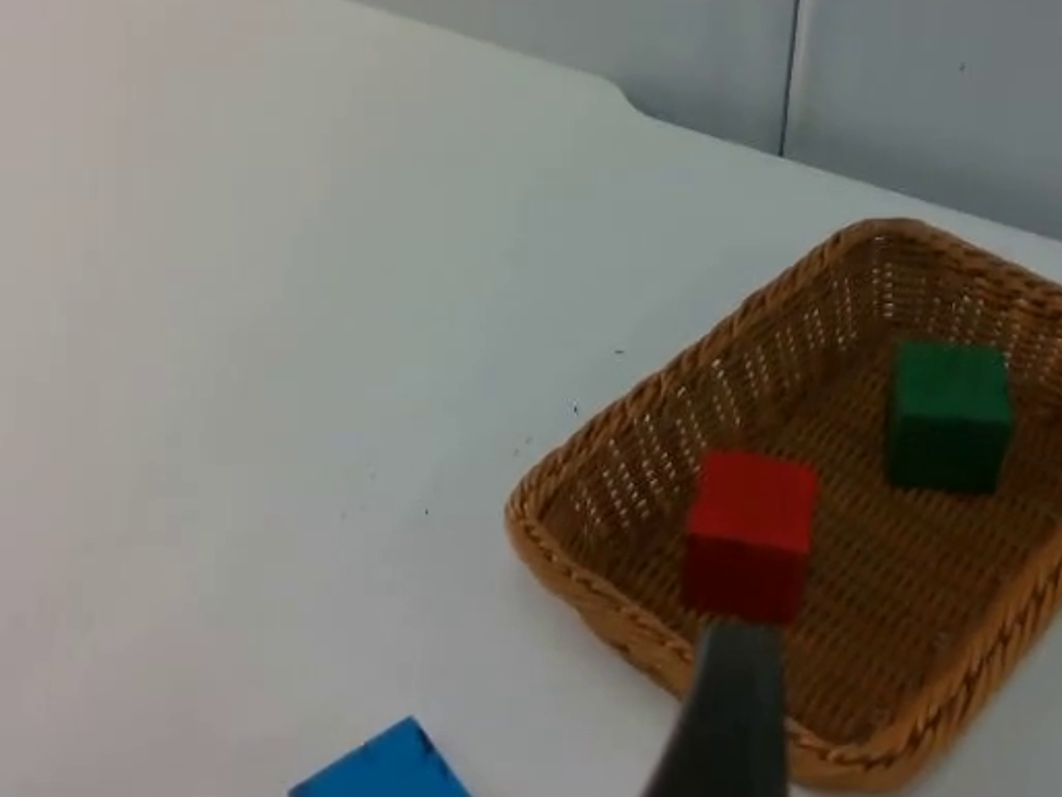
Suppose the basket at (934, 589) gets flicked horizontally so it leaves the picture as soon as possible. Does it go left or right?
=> right
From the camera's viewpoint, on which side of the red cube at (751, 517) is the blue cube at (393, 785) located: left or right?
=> left
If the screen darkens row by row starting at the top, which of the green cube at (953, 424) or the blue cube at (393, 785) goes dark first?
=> the green cube
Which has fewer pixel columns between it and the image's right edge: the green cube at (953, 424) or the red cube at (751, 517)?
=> the green cube
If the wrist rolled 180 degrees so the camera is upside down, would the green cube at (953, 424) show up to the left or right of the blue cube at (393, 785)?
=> left
